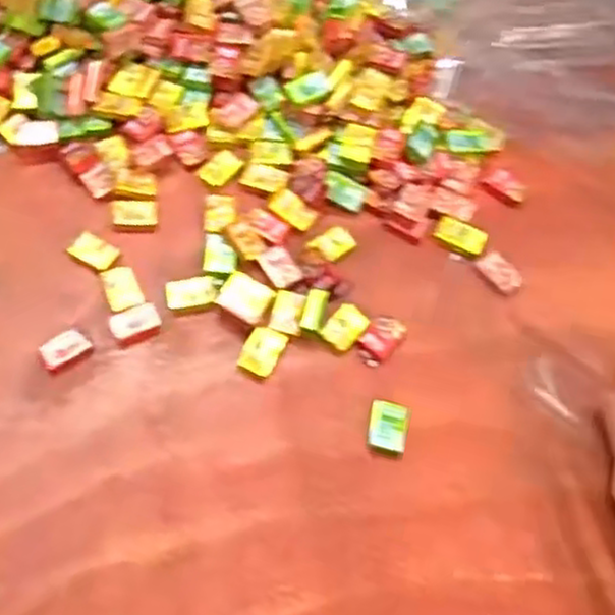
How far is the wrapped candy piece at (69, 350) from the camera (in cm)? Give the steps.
Edge pixels: (41, 362), (87, 337)
Physical size ~ 2.9 cm
Size in the image = sqrt((87 - 41)**2 + (362 - 337)**2) = 52 px
Focal length ~ 770 px
Distance = focal length * physical size / size in the image = 770 * 2.9 / 52 = 42.9 cm
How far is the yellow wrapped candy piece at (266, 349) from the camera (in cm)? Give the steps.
Edge pixels: (273, 329), (249, 374)
Physical size ~ 2.8 cm
Size in the image = sqrt((273 - 249)**2 + (374 - 329)**2) = 51 px
Distance = focal length * physical size / size in the image = 770 * 2.8 / 51 = 42.3 cm
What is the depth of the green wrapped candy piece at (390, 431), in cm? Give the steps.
Edge pixels: (392, 402), (383, 453)
Physical size ~ 2.7 cm
Size in the image = sqrt((392 - 383)**2 + (453 - 402)**2) = 52 px
Distance = focal length * physical size / size in the image = 770 * 2.7 / 52 = 40.0 cm
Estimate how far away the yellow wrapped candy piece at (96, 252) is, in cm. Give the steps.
Edge pixels: (73, 241), (115, 265)
Physical size ~ 2.8 cm
Size in the image = sqrt((115 - 73)**2 + (265 - 241)**2) = 48 px
Distance = focal length * physical size / size in the image = 770 * 2.8 / 48 = 44.9 cm
